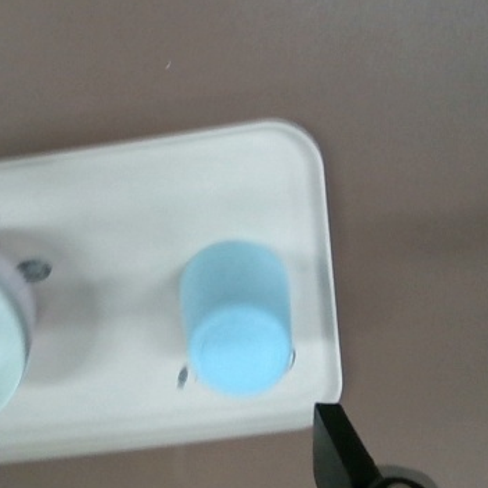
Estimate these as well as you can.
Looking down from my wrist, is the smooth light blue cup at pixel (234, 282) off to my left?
no
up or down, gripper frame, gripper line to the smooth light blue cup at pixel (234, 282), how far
up by 0.9 cm
